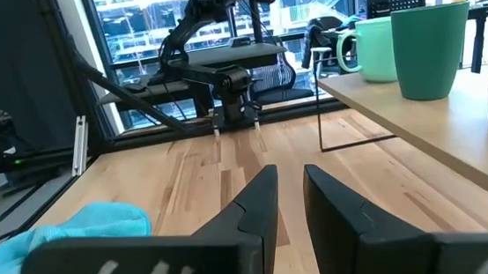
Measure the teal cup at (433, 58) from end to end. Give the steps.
Real size: about 10.6 cm
Edges: (429, 6), (437, 98)
Apparent size = sqrt((437 - 429)^2 + (98 - 6)^2) = 92 px
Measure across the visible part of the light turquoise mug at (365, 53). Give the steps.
Real size: about 9.4 cm
Edges: (362, 20), (368, 80)
Apparent size = sqrt((368 - 362)^2 + (80 - 20)^2) = 60 px
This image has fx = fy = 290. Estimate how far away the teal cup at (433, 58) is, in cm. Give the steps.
Depth = focal length * real size / apparent size = 290 * 10.6 / 92 = 33.4 cm
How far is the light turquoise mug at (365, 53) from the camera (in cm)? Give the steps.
Depth = focal length * real size / apparent size = 290 * 9.4 / 60 = 45.4 cm
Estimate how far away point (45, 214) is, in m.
0.502
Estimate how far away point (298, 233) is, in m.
0.370
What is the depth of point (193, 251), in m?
0.034
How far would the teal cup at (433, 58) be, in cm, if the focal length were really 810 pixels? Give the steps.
Depth = focal length * real size / apparent size = 810 * 10.6 / 92 = 93.3 cm
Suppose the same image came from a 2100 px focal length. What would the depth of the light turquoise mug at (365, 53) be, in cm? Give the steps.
Depth = focal length * real size / apparent size = 2100 * 9.4 / 60 = 329.0 cm
